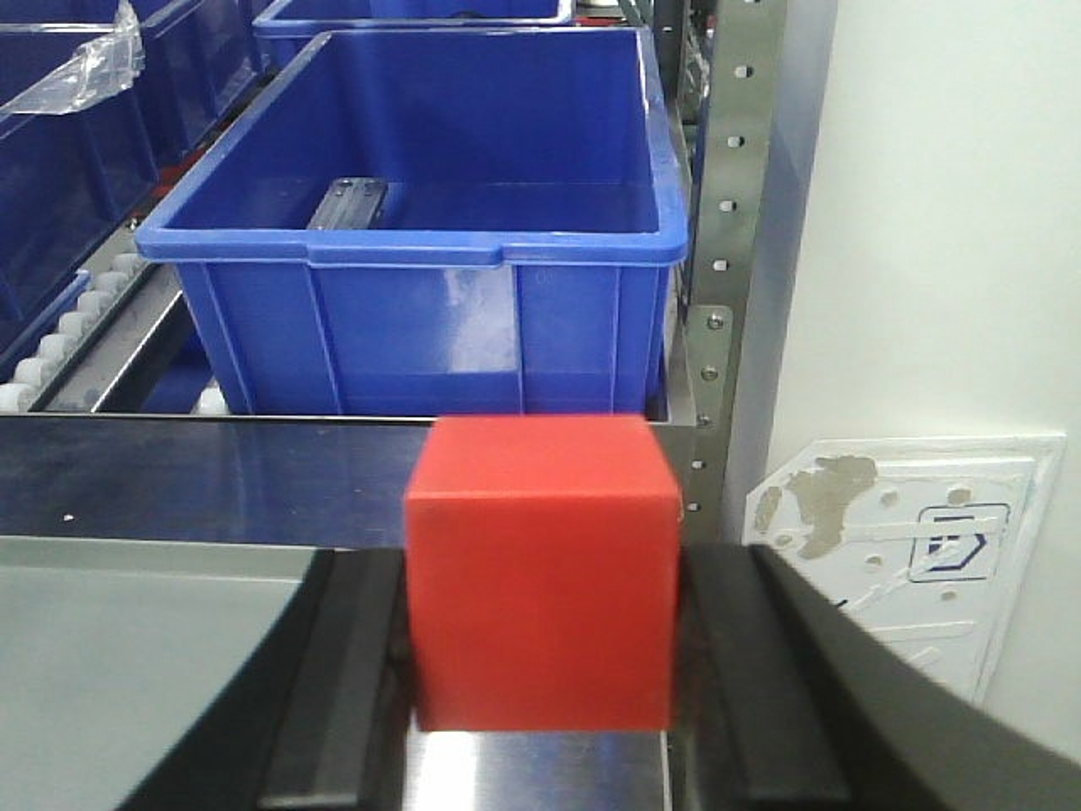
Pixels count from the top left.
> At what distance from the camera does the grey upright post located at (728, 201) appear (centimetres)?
Depth: 65.8 centimetres.
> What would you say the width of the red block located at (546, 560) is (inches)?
The red block located at (546, 560): about 1.4 inches.
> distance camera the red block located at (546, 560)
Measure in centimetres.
Roughly 10.5 centimetres from the viewpoint.
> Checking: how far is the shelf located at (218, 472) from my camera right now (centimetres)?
The depth is 54.0 centimetres.
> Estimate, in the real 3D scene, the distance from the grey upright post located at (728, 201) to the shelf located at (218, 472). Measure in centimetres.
Looks like 42.5 centimetres.
